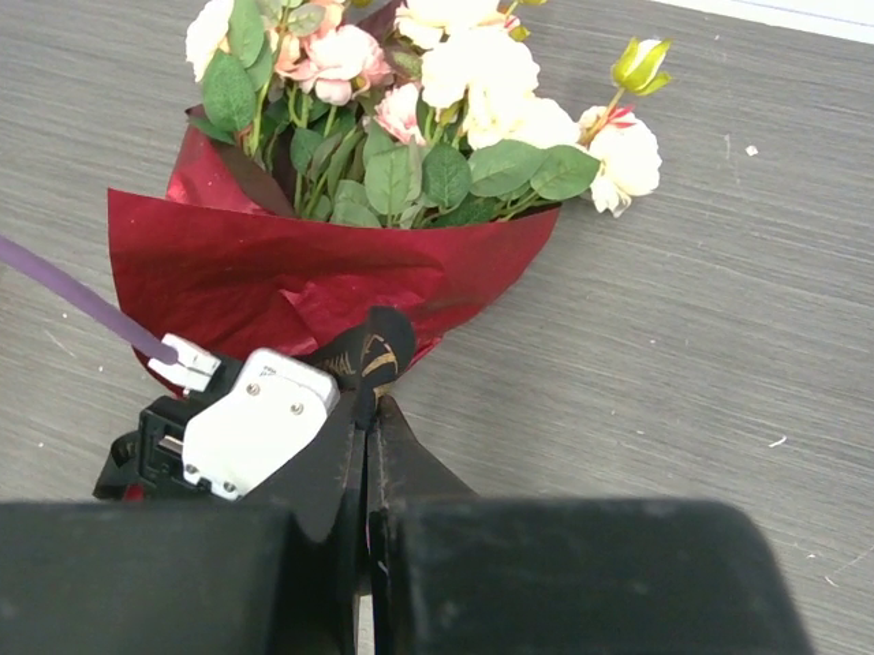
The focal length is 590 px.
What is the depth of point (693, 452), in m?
0.39
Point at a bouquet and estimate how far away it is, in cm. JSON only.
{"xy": [381, 167], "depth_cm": 38.6}
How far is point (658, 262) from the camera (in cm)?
42.1
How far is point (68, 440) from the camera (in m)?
0.45
